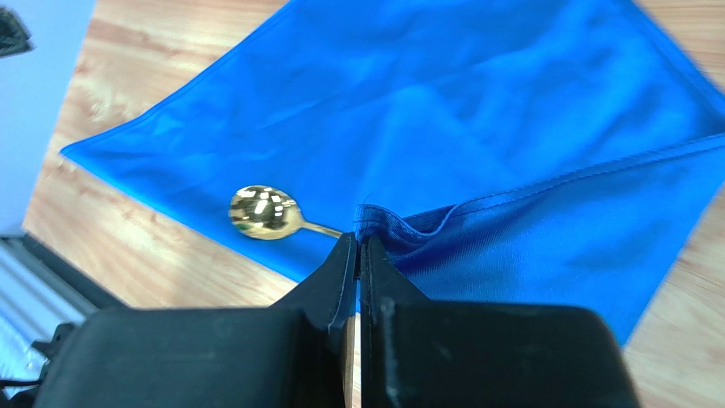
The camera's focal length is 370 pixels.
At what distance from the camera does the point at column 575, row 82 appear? 8.4 inches.
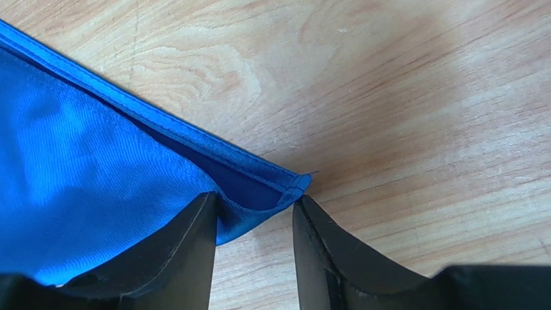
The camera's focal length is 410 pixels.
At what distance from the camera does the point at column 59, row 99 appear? 7.1 inches.
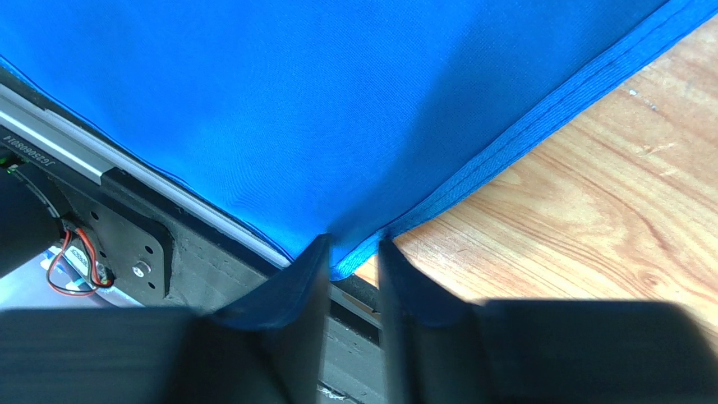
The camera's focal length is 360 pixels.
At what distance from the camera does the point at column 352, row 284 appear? 8.0 inches.
